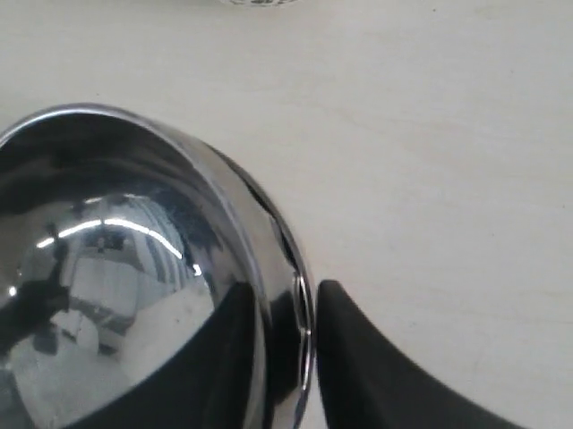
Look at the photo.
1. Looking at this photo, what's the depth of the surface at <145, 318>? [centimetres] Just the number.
14.0
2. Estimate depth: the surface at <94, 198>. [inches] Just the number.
5.8
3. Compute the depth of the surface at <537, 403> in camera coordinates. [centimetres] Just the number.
17.2
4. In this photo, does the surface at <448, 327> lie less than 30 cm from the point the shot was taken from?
yep
